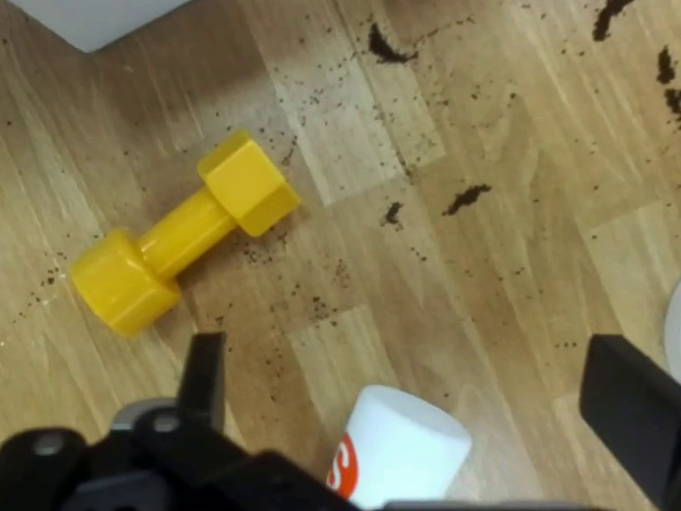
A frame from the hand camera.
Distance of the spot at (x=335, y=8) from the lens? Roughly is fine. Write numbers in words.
Twenty-one centimetres
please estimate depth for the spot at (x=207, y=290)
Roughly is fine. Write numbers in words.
Twenty-one centimetres
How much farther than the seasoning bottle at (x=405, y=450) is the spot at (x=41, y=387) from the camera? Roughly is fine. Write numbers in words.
Three centimetres
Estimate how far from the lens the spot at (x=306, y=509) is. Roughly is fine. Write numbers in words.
Nine centimetres
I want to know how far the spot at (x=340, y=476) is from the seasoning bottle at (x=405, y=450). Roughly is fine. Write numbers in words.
Two centimetres
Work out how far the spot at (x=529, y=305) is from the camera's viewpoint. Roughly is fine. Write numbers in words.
Twenty-one centimetres
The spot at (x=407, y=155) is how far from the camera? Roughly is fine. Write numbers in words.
Twenty-one centimetres
